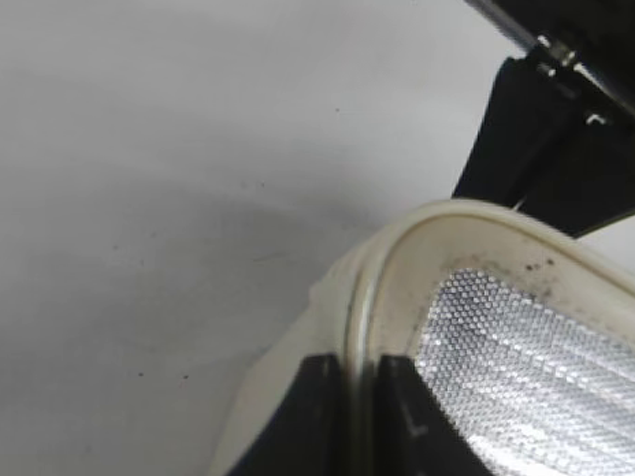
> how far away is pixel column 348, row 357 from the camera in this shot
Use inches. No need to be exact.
4 in.
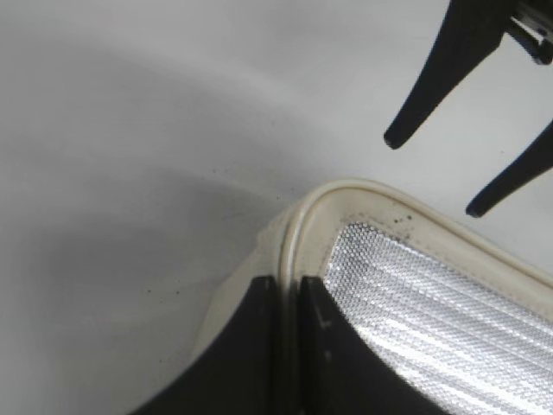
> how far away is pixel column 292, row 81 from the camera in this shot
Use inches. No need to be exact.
11 in.
